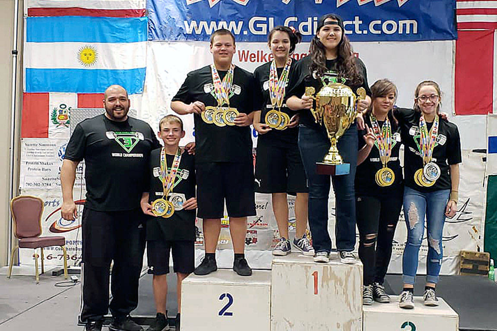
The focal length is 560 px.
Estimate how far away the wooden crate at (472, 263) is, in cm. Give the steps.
Edge pixels: (458, 262), (490, 262)
Physical size ≈ 31.2 cm
Apparent size = 490 - 458 = 32 px
Depth = focal length · physical size / apparent size = 560 · 31.2 / 32 = 546.0 cm
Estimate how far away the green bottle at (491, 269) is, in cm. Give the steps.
Edge pixels: (491, 258), (491, 280)
Physical size ≈ 21.7 cm
Apparent size = 280 - 258 = 22 px
Depth = focal length · physical size / apparent size = 560 · 21.7 / 22 = 552.4 cm
